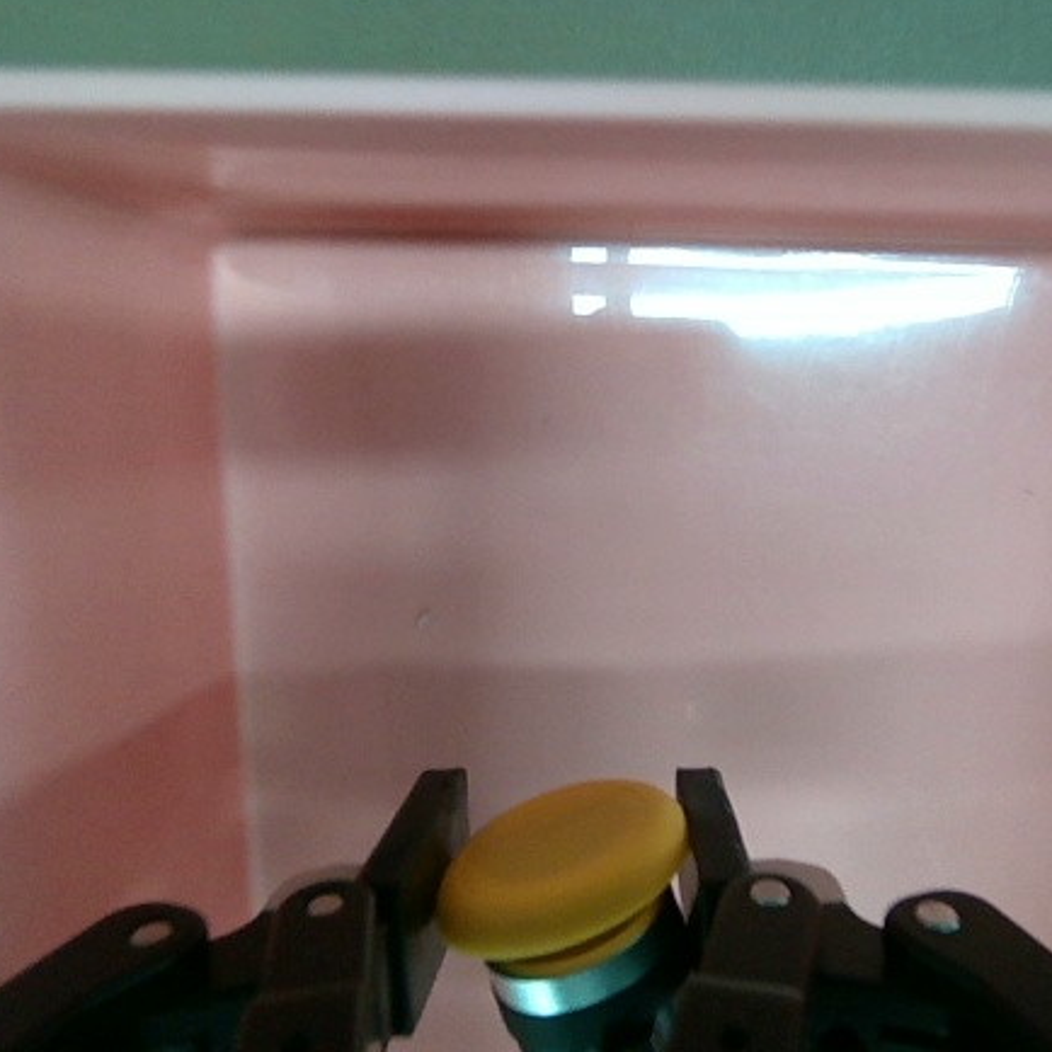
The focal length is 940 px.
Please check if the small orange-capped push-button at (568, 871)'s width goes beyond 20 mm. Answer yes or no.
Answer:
Yes
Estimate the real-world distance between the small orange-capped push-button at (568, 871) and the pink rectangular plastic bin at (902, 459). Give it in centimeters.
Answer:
That's roughly 12 cm.
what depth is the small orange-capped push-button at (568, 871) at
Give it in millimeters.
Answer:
It's about 130 mm away.
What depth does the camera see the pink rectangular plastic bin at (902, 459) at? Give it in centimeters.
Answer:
Roughly 21 cm.
